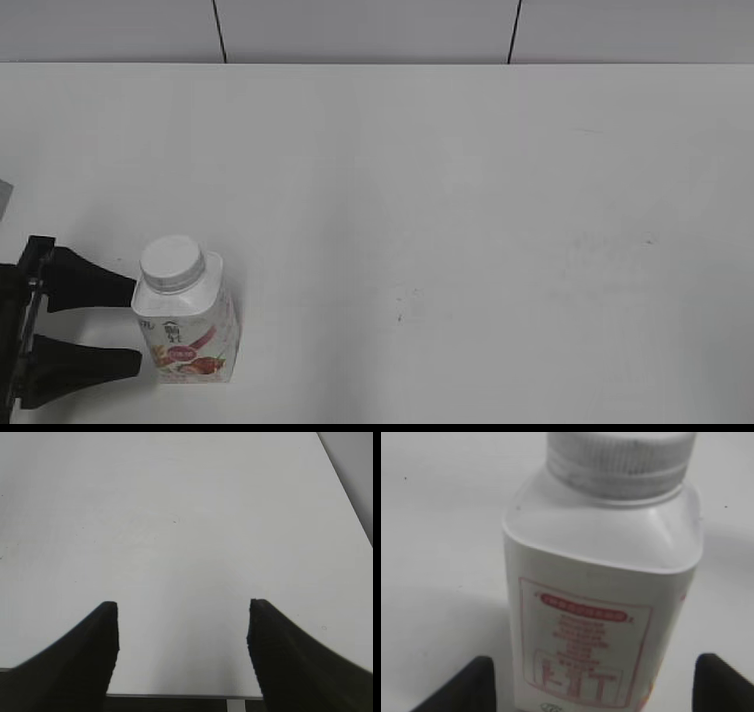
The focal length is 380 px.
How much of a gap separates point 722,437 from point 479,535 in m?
0.28

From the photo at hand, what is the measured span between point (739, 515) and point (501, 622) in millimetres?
202

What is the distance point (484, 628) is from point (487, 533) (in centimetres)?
6.8

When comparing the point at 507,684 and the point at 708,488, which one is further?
the point at 708,488

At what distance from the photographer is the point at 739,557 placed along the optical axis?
0.25 meters

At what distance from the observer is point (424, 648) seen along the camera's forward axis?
7.17 inches

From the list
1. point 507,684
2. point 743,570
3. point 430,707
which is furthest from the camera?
point 743,570

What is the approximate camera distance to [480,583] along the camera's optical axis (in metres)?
0.21

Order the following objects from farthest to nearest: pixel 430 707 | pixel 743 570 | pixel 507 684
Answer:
1. pixel 743 570
2. pixel 507 684
3. pixel 430 707

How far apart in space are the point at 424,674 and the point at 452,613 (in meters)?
0.03

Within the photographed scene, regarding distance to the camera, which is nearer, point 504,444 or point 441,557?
point 441,557

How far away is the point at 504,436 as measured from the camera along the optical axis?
0.32 metres

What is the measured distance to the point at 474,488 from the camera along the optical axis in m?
0.27

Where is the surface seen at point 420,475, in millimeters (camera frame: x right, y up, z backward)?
(-99, 66, -266)

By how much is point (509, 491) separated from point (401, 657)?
137 millimetres

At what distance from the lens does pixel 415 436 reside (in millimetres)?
295

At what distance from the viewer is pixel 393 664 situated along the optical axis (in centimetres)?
17.5

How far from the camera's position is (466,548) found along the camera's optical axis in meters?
0.23

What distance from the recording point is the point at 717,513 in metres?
0.28

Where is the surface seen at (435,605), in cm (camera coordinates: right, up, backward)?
(-6.7, -1.7, -19.8)

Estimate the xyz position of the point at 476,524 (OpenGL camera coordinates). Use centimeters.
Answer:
(-5.7, 3.0, -24.3)

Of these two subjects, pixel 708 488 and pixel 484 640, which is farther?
pixel 708 488

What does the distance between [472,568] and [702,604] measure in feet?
0.44
